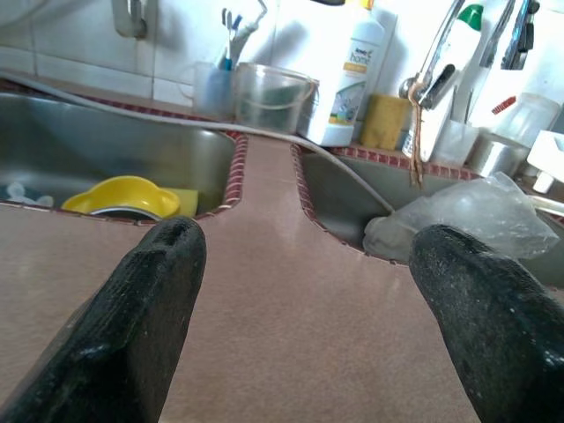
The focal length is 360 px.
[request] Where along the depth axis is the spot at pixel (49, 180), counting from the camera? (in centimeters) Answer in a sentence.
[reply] The camera sees the spot at pixel (49, 180) at a depth of 57.8 cm.
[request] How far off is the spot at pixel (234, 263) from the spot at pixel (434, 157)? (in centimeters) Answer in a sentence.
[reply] The actual distance between the spot at pixel (434, 157) and the spot at pixel (234, 263) is close to 51.3 cm.
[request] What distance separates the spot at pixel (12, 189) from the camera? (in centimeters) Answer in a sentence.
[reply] The spot at pixel (12, 189) has a depth from the camera of 43.4 cm.
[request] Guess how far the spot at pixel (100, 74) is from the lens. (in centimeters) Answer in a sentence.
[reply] The distance between the lens and the spot at pixel (100, 74) is 60.6 cm.
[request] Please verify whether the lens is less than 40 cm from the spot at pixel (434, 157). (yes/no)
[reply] No.
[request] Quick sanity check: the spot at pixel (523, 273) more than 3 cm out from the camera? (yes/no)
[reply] Yes.
